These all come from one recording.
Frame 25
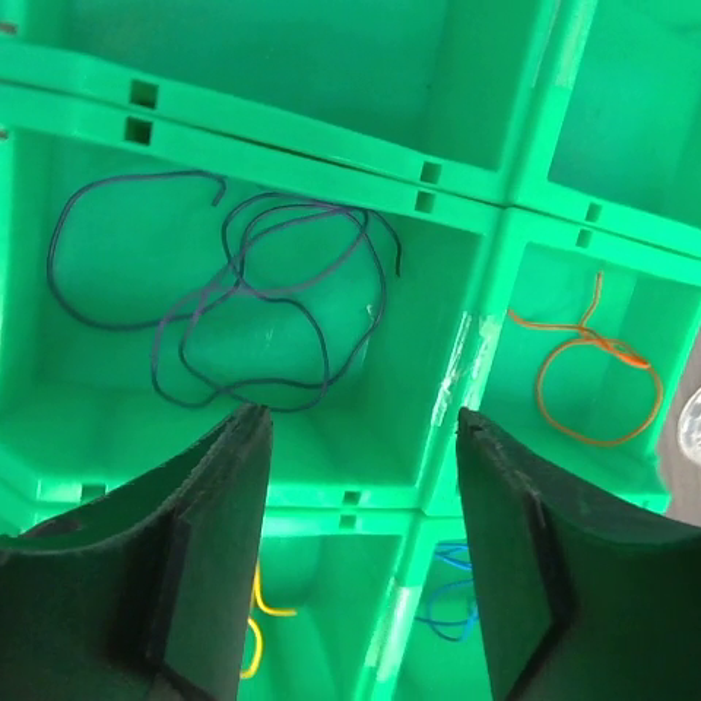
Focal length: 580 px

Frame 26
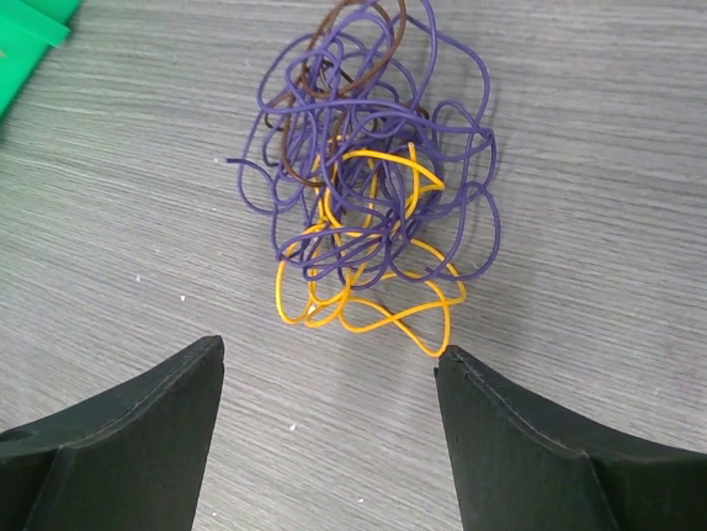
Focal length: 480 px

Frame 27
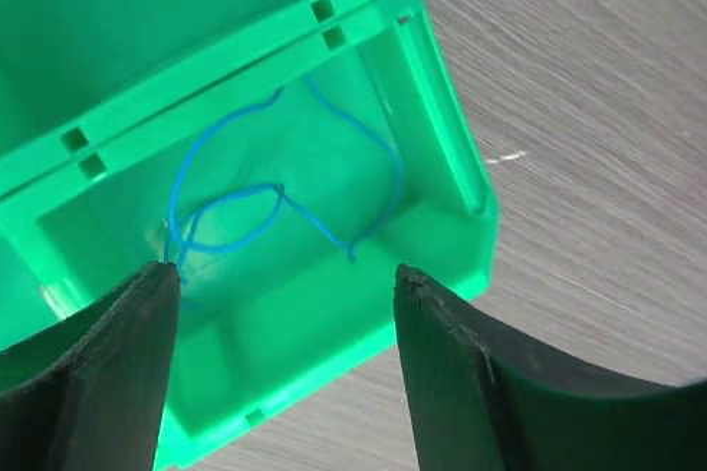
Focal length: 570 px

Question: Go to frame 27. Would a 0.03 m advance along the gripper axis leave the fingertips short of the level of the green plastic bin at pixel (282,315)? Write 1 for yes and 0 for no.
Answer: 1

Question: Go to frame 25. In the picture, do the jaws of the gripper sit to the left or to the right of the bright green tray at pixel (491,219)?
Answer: left

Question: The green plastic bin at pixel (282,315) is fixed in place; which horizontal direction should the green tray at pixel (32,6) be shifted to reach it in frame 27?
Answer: right

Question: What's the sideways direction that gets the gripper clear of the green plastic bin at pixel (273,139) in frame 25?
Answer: right

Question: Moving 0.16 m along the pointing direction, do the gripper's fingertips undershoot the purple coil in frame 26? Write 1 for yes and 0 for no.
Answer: 0

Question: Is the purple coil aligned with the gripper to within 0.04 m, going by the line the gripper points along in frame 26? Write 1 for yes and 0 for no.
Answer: 1

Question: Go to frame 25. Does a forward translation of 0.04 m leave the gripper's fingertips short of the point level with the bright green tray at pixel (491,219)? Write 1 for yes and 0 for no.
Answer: 1

